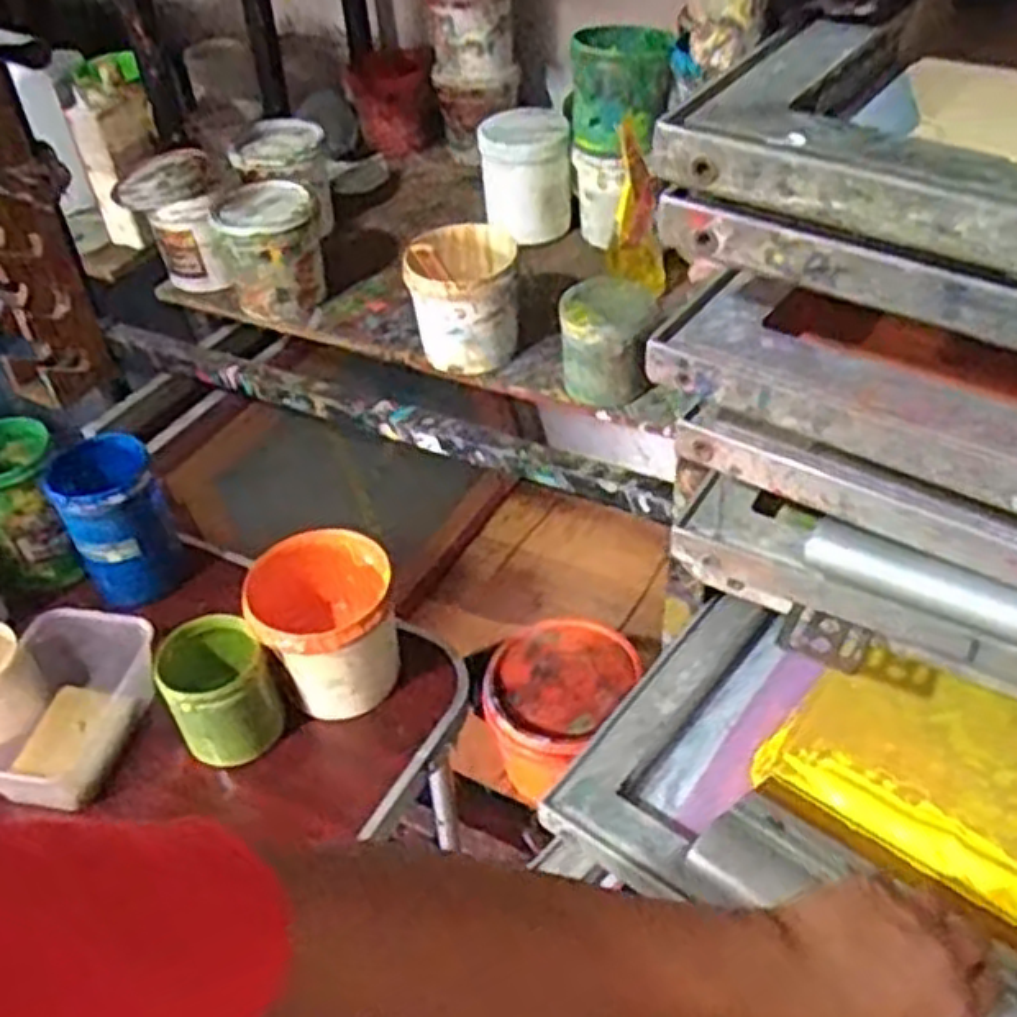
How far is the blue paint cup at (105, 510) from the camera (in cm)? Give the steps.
Edges: (79, 441), (161, 598)
Actual span: about 17.6 cm
Span in the image = sqrt((161 - 79)^2 + (598 - 441)^2) = 177 px
Focal length: about 1030 px
Depth = focal length * actual span / span in the image = 1030 * 17.6 / 177 = 102.4 cm
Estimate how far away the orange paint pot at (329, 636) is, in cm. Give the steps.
Edges: (320, 528), (320, 721)
Actual span: about 17.3 cm
Span in the image = 721 - 528 = 193 px
Depth = focal length * actual span / span in the image = 1030 * 17.3 / 193 = 92.3 cm
